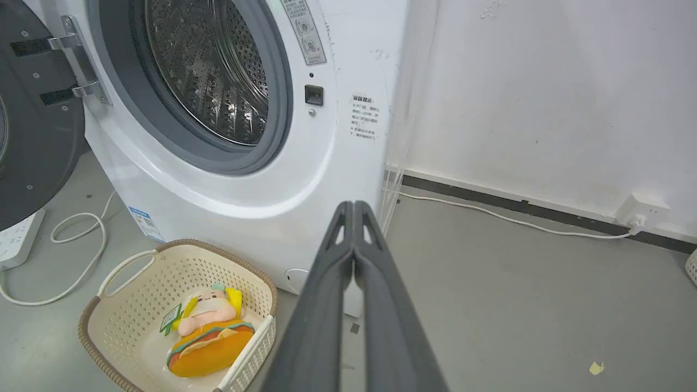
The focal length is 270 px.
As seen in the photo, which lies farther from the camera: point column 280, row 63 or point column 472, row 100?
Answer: Point column 472, row 100.
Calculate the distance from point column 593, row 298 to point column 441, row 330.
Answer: 418 mm.
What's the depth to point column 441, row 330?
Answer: 584 mm.
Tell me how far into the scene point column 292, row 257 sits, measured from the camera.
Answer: 508 mm.
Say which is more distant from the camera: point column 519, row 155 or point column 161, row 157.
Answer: Point column 519, row 155.
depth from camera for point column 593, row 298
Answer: 641 mm.
